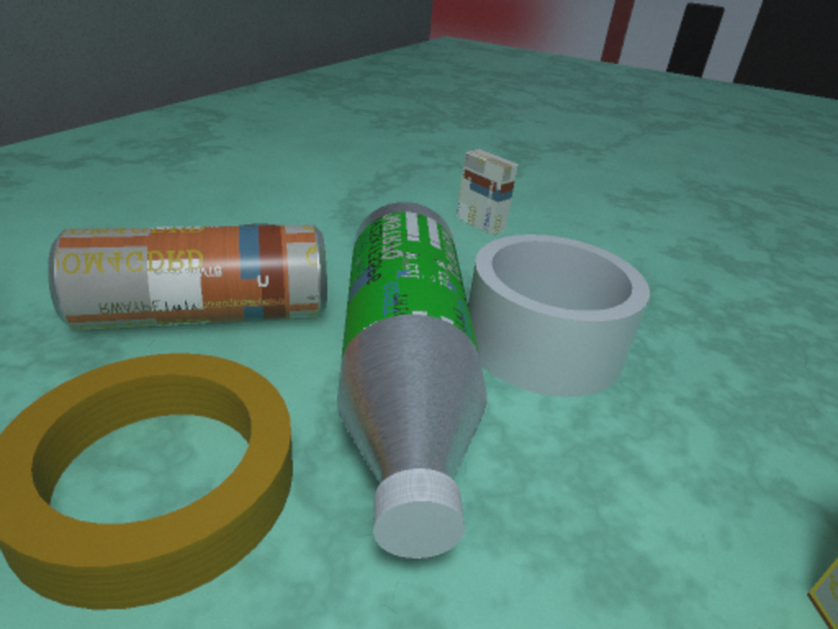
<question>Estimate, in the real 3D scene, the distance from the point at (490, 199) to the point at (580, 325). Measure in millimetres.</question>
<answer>197</answer>
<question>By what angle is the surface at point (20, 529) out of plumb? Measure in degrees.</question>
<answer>90</answer>
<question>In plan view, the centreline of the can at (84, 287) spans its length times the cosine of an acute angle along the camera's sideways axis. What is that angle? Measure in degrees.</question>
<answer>14</answer>
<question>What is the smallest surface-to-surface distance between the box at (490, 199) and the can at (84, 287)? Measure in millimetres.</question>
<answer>159</answer>
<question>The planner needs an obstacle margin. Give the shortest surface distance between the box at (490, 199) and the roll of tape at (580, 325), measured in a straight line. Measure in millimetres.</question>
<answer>96</answer>
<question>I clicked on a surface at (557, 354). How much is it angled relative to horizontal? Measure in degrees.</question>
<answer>90</answer>
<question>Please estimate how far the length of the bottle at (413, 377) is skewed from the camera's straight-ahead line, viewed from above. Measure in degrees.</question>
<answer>6</answer>
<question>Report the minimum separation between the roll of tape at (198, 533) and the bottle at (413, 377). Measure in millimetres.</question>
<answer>20</answer>
